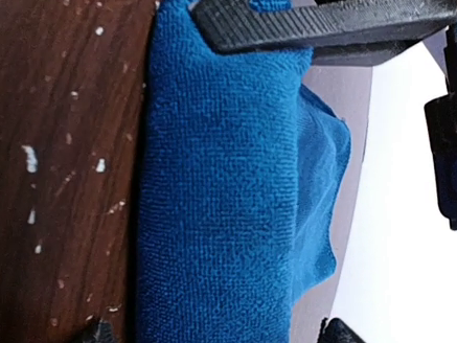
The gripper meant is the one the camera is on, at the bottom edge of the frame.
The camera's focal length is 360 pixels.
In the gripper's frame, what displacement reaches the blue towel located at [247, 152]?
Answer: 0.3 inches right, 2.0 inches up, 0.8 inches forward
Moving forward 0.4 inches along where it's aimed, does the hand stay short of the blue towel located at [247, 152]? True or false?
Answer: true
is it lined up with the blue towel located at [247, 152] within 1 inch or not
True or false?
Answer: false
